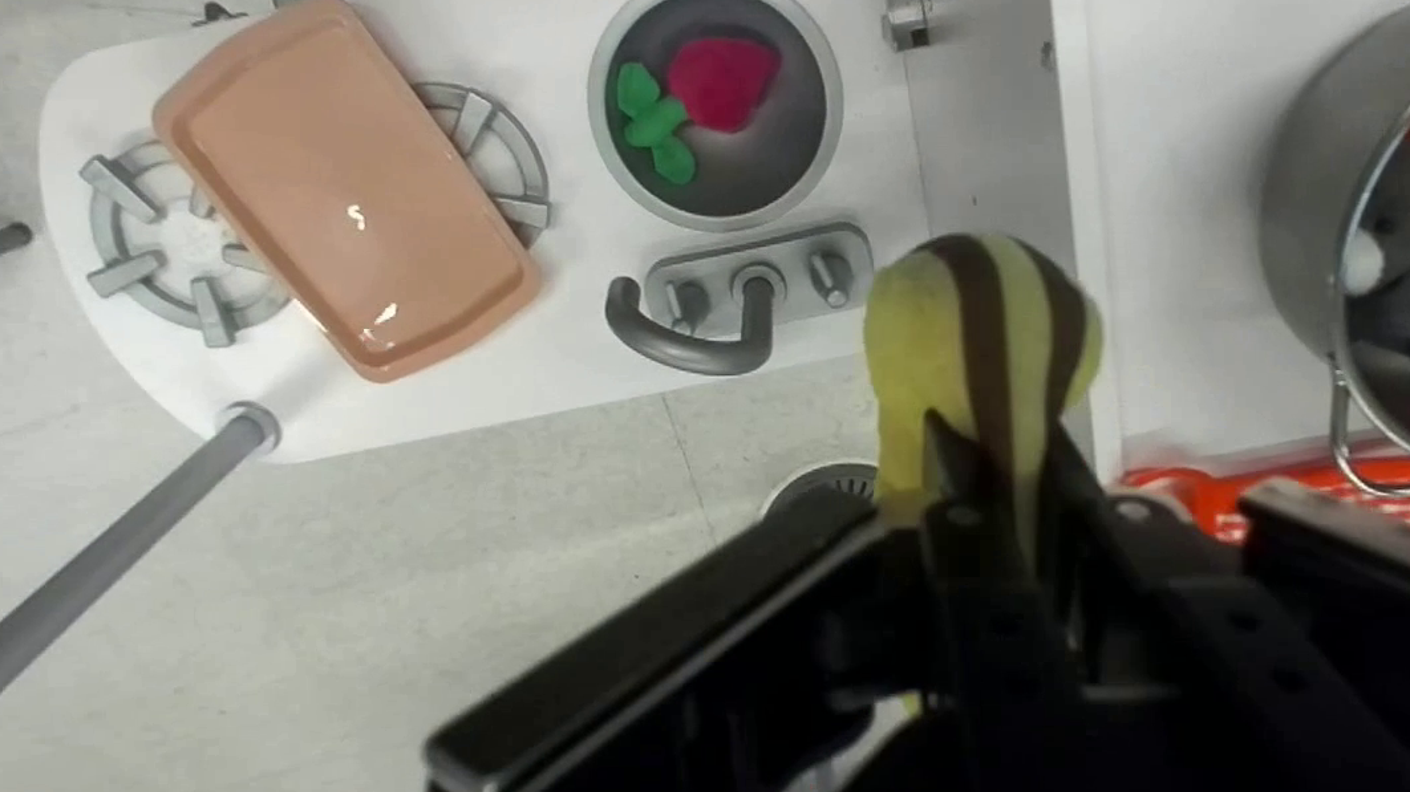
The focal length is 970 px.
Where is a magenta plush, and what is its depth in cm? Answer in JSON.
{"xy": [724, 82], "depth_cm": 64.5}
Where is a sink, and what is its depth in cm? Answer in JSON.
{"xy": [785, 162], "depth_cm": 65.9}
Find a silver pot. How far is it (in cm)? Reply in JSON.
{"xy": [1315, 202], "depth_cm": 23.4}
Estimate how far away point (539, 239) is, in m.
0.67
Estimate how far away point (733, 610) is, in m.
0.11
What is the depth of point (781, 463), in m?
1.26
